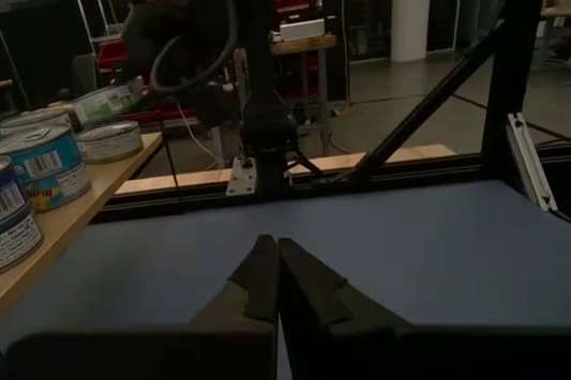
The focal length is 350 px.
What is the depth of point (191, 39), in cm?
35.7
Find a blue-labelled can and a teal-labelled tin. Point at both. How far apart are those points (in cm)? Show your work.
Blue-labelled can: at (54, 191), depth ≈ 32.6 cm
Teal-labelled tin: at (42, 149), depth ≈ 31.5 cm
Offset across the image ≈ 3.8 cm
Depth offset = 32.6 − 31.5 = 1.1 cm
Distance = √(offset across the image² + depth offset²) = √(3.8² + 1.1²) = 4.0 cm
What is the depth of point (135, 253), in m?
0.515
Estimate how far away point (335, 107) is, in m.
3.777
